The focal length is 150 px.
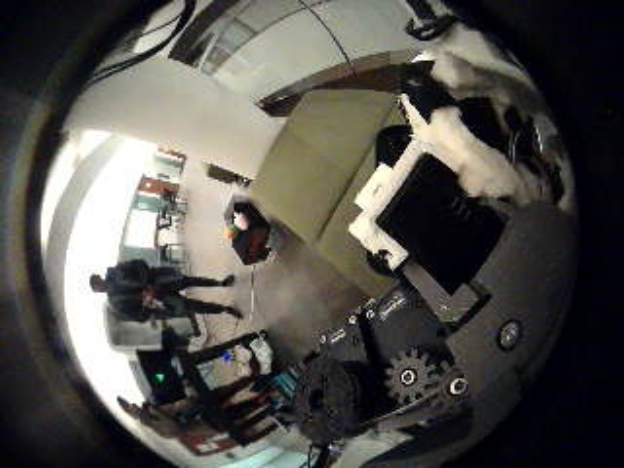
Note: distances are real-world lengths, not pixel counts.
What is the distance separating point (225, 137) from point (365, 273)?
1140 millimetres

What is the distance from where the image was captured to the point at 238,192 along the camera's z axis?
1.86 m

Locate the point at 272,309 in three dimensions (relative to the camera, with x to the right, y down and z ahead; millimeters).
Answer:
(-376, 761, 1299)

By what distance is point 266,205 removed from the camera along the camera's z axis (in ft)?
2.52

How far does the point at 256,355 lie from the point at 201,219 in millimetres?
2955

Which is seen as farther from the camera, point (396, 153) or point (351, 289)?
point (351, 289)

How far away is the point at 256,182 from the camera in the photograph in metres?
0.84

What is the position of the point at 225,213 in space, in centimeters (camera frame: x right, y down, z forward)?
(-107.7, -22.2, 168.2)

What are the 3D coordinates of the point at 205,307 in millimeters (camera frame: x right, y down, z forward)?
(-1134, 824, 1252)

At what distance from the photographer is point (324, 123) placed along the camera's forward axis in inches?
23.34

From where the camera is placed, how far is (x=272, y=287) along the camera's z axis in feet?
4.34

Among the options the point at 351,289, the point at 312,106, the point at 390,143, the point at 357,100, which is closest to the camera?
the point at 390,143

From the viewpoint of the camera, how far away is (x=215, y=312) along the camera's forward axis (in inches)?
53.10

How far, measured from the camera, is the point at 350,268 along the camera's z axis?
1.594ft

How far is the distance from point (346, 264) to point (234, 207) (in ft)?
3.66

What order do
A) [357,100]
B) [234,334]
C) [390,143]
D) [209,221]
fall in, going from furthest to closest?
[209,221] → [234,334] → [357,100] → [390,143]

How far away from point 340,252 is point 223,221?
2122 mm

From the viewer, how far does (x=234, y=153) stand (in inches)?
36.33

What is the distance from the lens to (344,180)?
1.722 ft

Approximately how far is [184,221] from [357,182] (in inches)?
226.97

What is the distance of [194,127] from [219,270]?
6.516 feet

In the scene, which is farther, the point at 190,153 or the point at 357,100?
the point at 190,153

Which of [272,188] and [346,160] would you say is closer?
[346,160]
